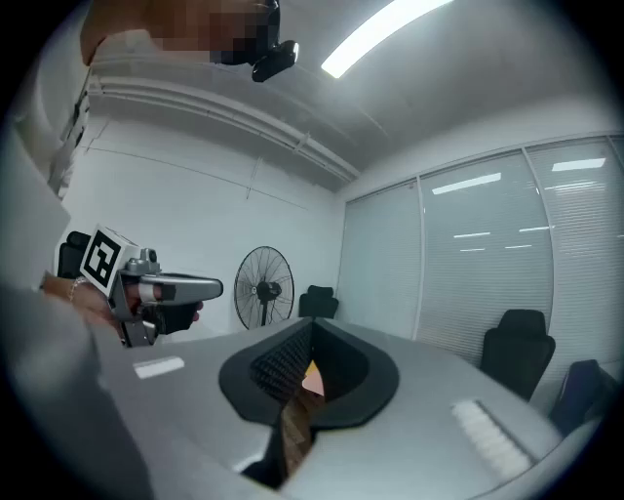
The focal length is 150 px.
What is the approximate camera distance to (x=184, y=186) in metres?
1.318

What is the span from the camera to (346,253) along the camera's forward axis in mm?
2015

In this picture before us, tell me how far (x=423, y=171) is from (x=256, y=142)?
7.214 feet

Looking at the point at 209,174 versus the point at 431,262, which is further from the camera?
the point at 209,174

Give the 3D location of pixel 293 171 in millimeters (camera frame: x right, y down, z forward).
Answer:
(-306, -1138, 2096)

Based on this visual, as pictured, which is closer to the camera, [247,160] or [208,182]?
[208,182]

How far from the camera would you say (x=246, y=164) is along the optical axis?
1.727m

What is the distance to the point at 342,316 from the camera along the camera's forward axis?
1.795 m

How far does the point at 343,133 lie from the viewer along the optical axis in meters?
1.888

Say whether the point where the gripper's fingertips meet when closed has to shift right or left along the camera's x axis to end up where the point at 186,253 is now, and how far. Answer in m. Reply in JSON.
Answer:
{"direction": "left", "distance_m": 1.365}

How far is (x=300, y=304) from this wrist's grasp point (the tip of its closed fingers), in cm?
198.0

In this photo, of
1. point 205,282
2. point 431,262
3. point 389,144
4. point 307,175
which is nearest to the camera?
point 205,282

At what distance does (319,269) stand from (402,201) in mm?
1396

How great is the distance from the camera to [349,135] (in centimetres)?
194.2

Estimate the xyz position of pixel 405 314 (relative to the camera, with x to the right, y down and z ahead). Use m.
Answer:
(0.853, 0.646, 1.177)

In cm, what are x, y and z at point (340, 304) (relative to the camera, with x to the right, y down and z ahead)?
(36.0, 78.4, 188.6)

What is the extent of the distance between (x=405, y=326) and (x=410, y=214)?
110.9 centimetres

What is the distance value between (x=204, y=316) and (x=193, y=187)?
4.830 ft

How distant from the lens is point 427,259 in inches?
44.35

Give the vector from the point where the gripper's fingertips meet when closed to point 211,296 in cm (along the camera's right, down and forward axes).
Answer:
(-12.0, 0.9, 4.9)

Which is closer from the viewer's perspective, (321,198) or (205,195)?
(205,195)

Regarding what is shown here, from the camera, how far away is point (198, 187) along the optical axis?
4.609ft

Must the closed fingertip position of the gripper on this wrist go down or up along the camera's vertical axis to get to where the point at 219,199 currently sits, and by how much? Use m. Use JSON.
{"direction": "up", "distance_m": 0.601}

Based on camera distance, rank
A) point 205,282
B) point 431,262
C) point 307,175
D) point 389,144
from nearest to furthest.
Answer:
point 205,282 < point 431,262 < point 389,144 < point 307,175

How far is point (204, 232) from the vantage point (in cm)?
141.6

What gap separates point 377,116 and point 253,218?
89.87 inches

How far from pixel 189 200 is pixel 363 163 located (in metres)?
2.408
